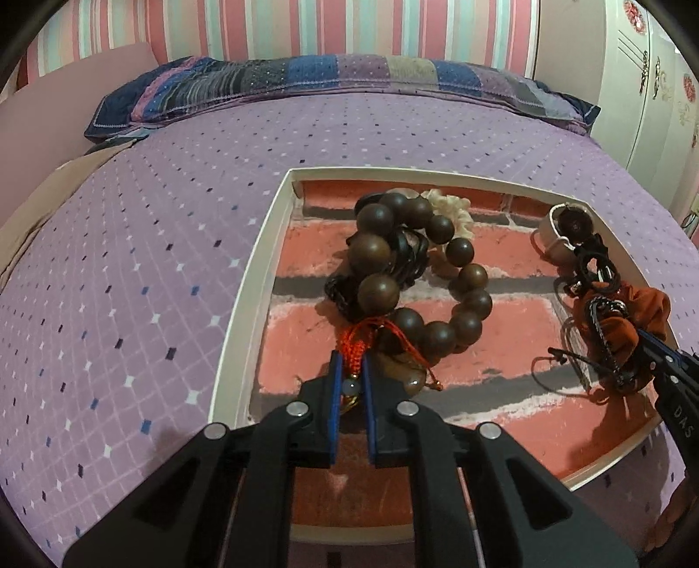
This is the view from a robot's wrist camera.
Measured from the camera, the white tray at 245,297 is 5.0 inches away.
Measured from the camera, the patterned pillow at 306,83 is 26.0 inches away.
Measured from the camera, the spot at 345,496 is 3.6 inches away.
